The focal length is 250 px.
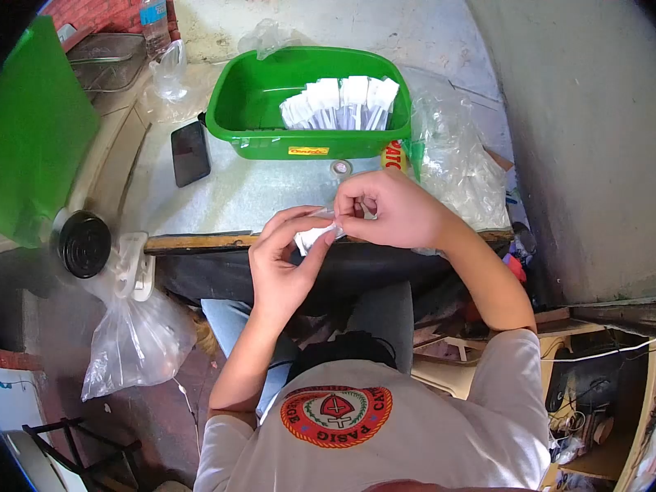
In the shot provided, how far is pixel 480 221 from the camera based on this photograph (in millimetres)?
452

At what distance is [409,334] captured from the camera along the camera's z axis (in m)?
0.63

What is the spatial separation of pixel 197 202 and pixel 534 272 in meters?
1.73

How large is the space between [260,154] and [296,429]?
1.455 ft

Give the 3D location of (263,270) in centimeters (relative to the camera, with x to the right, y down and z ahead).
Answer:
(-6.5, 2.5, 25.1)

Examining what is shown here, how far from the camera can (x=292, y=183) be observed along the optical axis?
47.8 cm

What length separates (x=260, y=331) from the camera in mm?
271

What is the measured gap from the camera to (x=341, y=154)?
0.49m

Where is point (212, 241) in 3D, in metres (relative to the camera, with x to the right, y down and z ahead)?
(-0.212, -0.010, 0.427)

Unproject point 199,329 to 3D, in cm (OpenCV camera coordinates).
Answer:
(-56.6, 35.8, 95.4)

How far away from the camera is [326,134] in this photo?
376mm

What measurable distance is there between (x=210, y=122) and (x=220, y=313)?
41.7cm

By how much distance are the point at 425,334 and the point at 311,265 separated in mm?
1070

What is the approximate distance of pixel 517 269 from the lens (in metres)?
0.98

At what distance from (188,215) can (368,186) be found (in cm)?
37.2

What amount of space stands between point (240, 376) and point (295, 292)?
0.494 ft

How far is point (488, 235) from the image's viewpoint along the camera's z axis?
0.48 meters

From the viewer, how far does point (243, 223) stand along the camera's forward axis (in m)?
0.44
